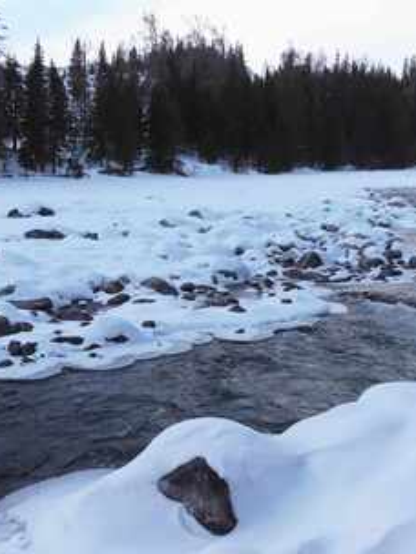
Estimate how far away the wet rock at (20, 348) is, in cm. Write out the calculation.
Opposite edges: (6, 347), (37, 349)
Actual size ~ 27.3 cm
Size in the image = sqrt((37 - 6)**2 + (349 - 347)**2) = 31 px
Focal length ~ 670 px
Depth = focal length * actual size / size in the image = 670 * 27.3 / 31 = 590.0 cm
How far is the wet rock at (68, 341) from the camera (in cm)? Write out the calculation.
Opposite edges: (51, 340), (84, 340)
Actual size ~ 30.6 cm
Size in the image = 84 - 51 = 33 px
Depth = focal length * actual size / size in the image = 670 * 30.6 / 33 = 621.3 cm
